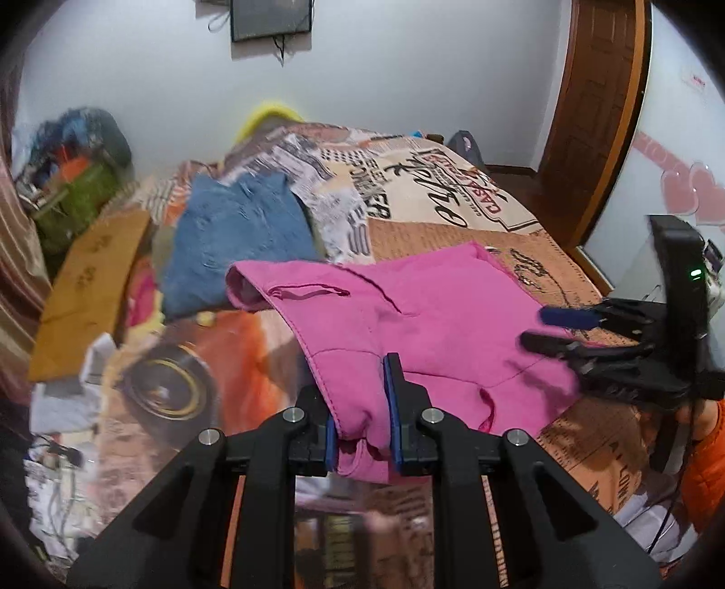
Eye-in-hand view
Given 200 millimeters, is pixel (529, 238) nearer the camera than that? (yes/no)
No
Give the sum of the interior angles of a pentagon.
The interior angles of a pentagon add up to 540 degrees.
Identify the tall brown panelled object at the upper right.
It is a door.
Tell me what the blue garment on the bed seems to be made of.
It seems to be made of denim.
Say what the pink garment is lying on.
On the printed bedspread.
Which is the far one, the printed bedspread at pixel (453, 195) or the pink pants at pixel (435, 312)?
The printed bedspread
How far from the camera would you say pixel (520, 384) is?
194 millimeters
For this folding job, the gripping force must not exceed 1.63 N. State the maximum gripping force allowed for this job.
The maximum gripping force allowed is 1.63 N.
